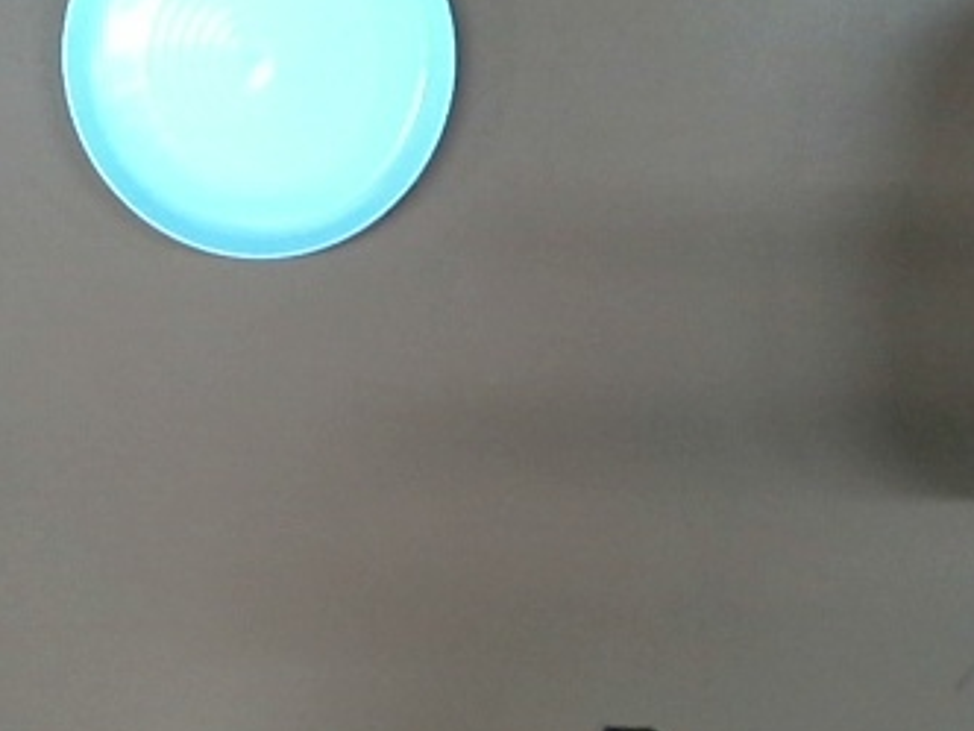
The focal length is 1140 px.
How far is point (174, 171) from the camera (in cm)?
55.9
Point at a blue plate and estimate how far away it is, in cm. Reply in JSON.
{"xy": [256, 13], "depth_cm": 54.2}
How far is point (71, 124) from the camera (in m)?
0.56
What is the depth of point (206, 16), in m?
0.54
